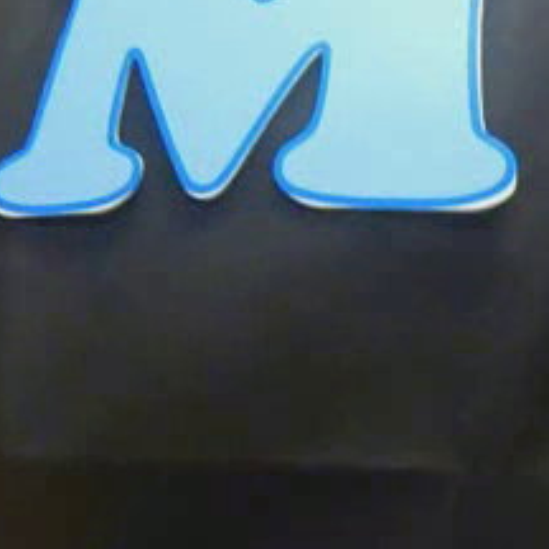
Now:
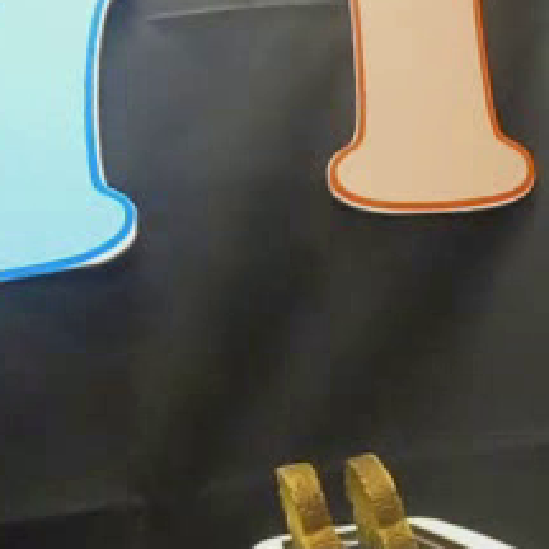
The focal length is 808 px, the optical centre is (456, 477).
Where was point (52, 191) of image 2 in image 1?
[424, 126]
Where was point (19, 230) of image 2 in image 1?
[381, 159]
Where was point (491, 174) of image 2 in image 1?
out of view
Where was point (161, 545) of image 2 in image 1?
[466, 519]
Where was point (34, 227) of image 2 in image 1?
[399, 159]
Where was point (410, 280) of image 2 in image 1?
out of view
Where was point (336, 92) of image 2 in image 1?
out of view
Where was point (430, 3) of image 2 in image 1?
out of view
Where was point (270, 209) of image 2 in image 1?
out of view
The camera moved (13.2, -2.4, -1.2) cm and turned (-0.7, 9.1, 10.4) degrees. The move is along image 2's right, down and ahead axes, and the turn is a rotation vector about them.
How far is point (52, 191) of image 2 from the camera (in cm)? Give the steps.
Same point in image 1: (424, 126)
Lens distortion: too large to triangulate
Estimated depth ~ 47.4 cm
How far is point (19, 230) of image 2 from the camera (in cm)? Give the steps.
Same point in image 1: (381, 159)
Lens distortion: too large to triangulate
Estimated depth ~ 46.9 cm
